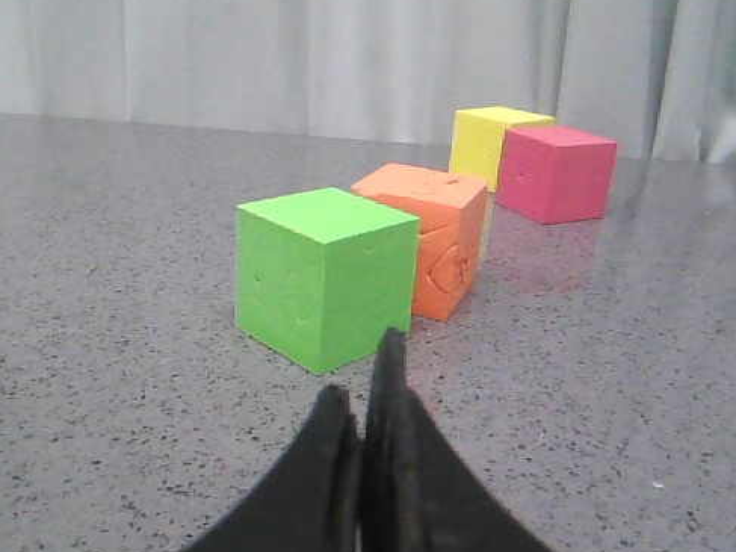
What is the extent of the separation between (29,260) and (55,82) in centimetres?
41.7

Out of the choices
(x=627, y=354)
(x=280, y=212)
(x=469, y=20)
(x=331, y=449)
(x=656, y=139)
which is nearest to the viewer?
(x=331, y=449)

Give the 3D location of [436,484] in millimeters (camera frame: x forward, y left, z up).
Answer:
(87, -8, -24)

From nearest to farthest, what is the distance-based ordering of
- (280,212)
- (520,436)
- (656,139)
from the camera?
(520,436) < (280,212) < (656,139)

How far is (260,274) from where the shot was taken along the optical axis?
1.081 ft

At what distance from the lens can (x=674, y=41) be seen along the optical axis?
2.446ft

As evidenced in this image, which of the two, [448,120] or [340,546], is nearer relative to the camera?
[340,546]

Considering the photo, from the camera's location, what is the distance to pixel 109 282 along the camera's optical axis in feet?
1.296

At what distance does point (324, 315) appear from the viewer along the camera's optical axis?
30.8cm

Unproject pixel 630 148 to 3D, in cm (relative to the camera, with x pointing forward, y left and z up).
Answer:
(78.5, -27.9, 13.5)

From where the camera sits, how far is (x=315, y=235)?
0.994 ft

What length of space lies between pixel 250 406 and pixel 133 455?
4.9 centimetres

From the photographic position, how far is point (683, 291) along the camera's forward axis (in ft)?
1.445

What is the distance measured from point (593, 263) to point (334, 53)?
39.7 centimetres

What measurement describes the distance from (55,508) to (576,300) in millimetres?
288

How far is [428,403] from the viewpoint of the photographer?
0.305 m

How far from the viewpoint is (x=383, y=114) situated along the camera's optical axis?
0.773m

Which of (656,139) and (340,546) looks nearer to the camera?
(340,546)

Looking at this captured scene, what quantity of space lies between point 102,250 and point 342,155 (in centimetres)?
31.8

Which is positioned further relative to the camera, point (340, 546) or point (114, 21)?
point (114, 21)

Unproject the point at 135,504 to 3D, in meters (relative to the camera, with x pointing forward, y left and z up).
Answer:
(0.237, 0.074, -0.072)

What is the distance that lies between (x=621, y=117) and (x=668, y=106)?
0.159ft

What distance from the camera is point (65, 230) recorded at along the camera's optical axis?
460 millimetres
